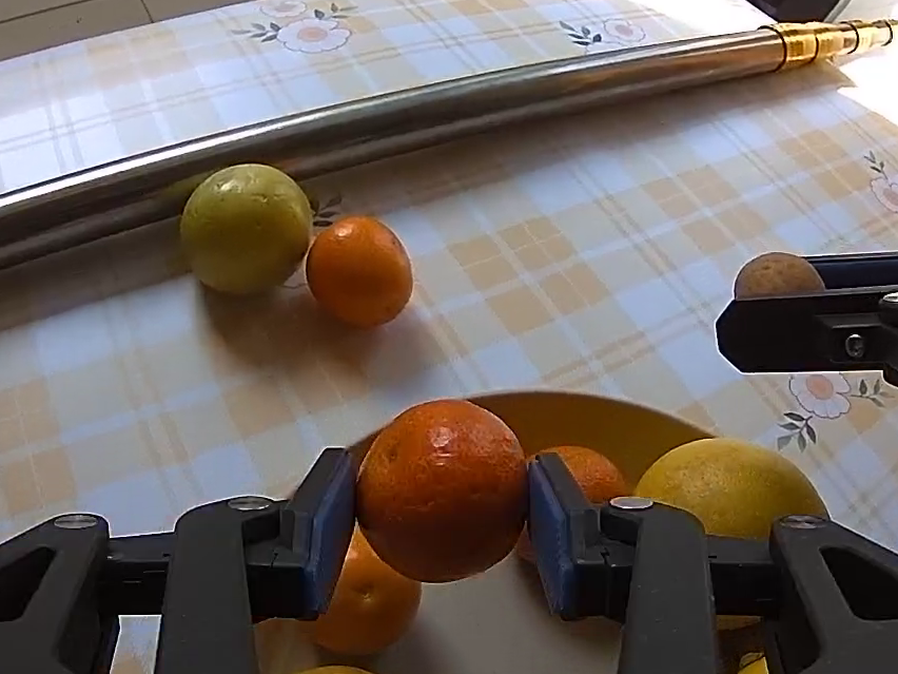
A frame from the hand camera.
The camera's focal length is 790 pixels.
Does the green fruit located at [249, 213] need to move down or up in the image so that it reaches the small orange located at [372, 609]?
Down.
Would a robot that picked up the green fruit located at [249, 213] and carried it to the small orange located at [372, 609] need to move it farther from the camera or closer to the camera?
Closer.
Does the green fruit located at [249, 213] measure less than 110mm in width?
Yes.
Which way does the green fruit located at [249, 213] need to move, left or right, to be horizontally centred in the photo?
Right.
